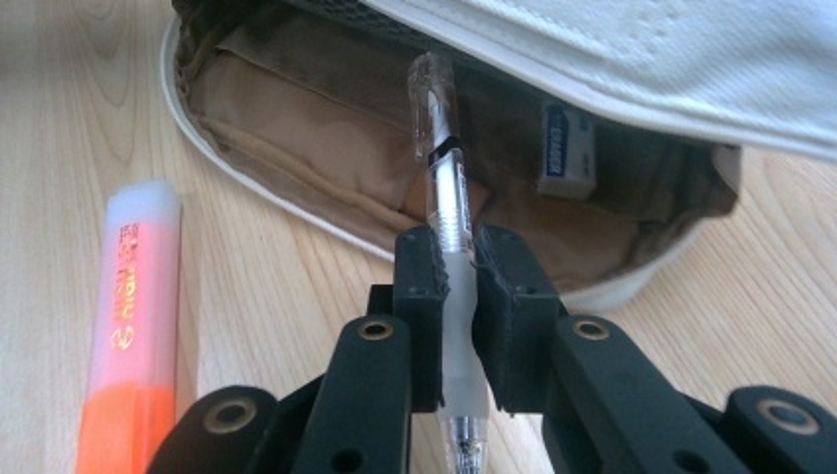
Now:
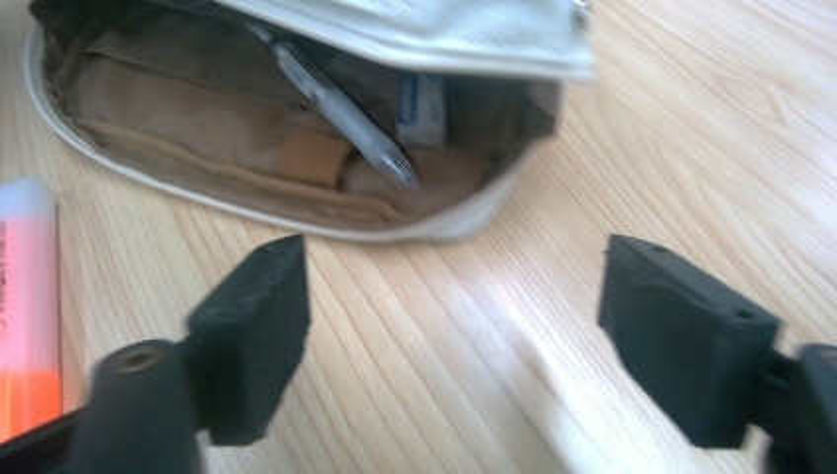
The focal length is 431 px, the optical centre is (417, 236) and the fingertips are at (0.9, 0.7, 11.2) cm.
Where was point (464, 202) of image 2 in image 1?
[615, 273]
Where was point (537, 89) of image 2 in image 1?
[723, 159]
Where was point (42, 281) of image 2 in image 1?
[166, 290]
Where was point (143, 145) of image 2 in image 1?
[264, 154]
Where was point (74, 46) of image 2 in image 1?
[205, 41]
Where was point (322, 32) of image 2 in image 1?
[521, 68]
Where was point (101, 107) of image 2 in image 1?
[225, 108]
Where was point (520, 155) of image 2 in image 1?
[683, 233]
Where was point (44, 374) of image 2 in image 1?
[162, 391]
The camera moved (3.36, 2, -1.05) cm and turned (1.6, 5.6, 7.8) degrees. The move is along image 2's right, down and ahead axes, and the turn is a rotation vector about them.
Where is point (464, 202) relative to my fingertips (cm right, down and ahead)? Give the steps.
In image 1: (615, 273)
Lens distortion: small
Without the rotation = (615, 273) rotated by (-1.6, -5.6, -7.8) degrees = (570, 260)
Shift in x = 570 - 464 = 106 px
Pixels from centre = 570 - 417 = 153 px
Depth = (focal length * move right - pixels from centre * move ahead) / shift = (431 * 3.36 - 153 * (-1.05)) / 106 = (1448.16 - (-160.65)) / 106 = 1608.81 / 106 = 15.2 cm
Right of the camera = (x - centre x) * depth / focal length = (464 - 417) * 15.2 / 431 = 1.7 cm
Down from the camera = (y - centre y) * depth / focal length = (202 - 236) * 15.2 / 431 = -1.2 cm
From the fingertips = (right, down, depth) - fingertips = (1.7, -1.2, 15.2) - (0.9, 0.7, 11.2) = (0.8, -1.9, 4.0) cm
Between the fingers? no
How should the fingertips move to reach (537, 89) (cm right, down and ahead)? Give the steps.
In image 1: (723, 159)
Lens distortion: small
Without the rotation = (723, 159) rotated by (-1.6, -5.6, -7.8) degrees = (651, 140)
Shift in x = 651 - 537 = 114 px
Pixels from centre = 651 - 417 = 234 px
Depth = (focal length * move right - pixels from centre * move ahead) / shift = (431 * 3.36 - 234 * (-1.05)) / 114 = (1448.16 - (-245.7)) / 114 = 1693.86 / 114 = 14.9 cm
Right of the camera = (x - centre x) * depth / focal length = (537 - 417) * 14.9 / 431 = 4.1 cm
Down from the camera = (y - centre y) * depth / focal length = (89 - 236) * 14.9 / 431 = -5.1 cm
From the fingertips = (right, down, depth) - fingertips = (4.1, -5.1, 14.9) - (0.9, 0.7, 11.2) = (3.2, -5.8, 3.7) cm
Between the fingers? no
